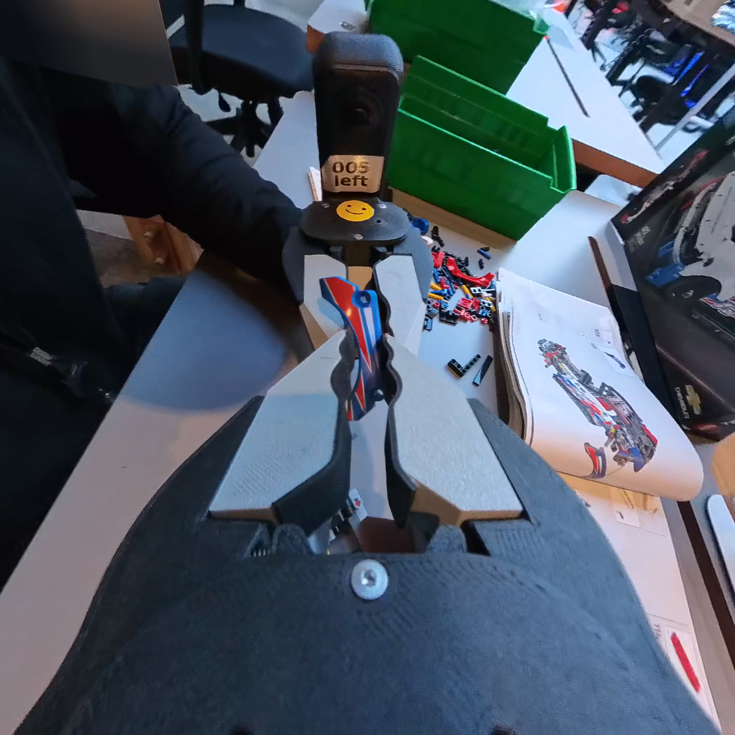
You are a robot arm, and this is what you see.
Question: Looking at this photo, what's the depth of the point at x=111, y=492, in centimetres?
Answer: 22.8 cm

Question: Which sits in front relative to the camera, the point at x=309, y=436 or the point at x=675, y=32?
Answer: the point at x=309, y=436

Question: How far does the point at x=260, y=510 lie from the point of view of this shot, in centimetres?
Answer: 6.4 cm

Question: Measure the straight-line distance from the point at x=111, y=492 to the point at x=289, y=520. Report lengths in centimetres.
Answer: 24.5 cm

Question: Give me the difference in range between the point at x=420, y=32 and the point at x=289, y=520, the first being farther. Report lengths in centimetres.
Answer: 44.3 cm

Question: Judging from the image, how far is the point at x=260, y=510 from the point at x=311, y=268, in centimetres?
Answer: 14.9 cm

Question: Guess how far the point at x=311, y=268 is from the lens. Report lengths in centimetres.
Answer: 18.3 cm

